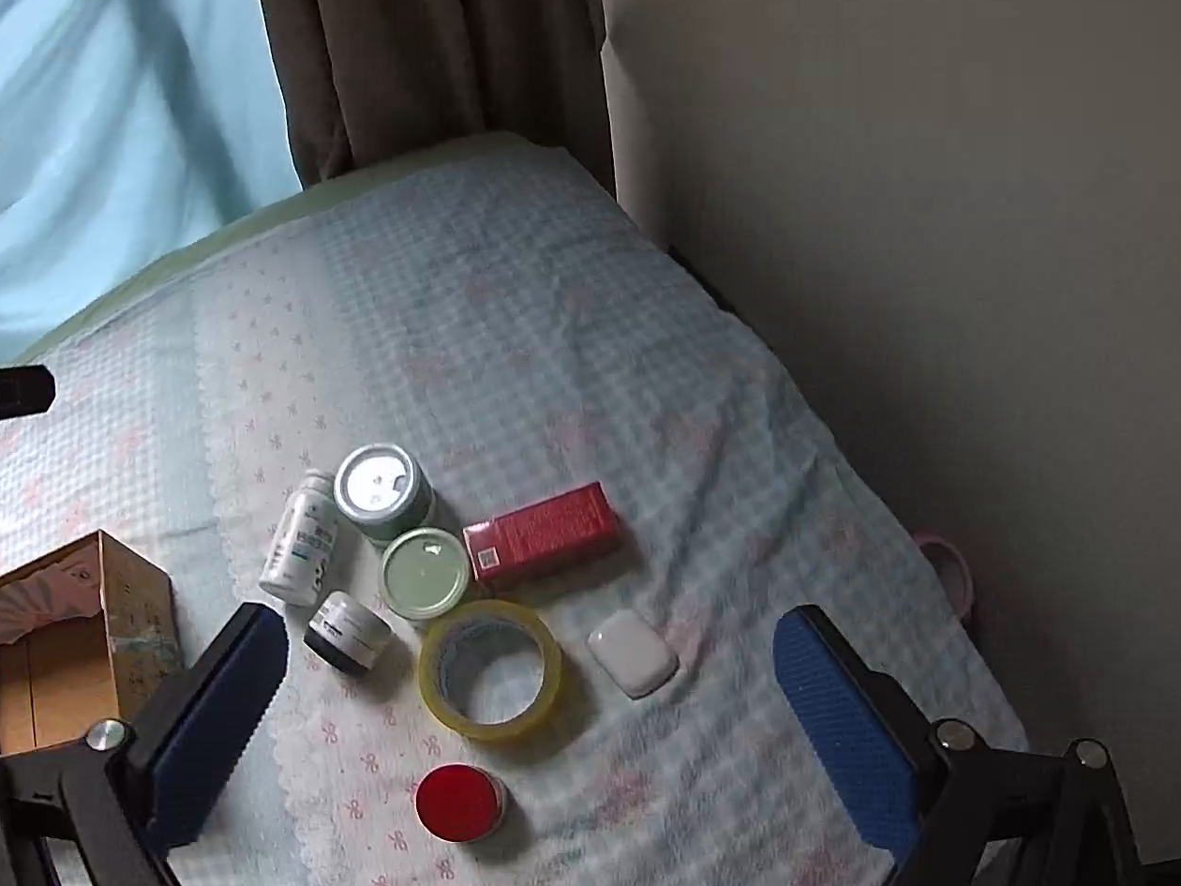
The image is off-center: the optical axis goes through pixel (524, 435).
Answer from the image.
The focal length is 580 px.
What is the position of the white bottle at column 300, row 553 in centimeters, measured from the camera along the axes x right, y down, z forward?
-17.1, 7.9, 40.4

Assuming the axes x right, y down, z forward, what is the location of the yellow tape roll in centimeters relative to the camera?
-4.1, 11.7, 37.7

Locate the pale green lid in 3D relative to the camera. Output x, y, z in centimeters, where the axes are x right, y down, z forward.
-7.2, 8.3, 39.4

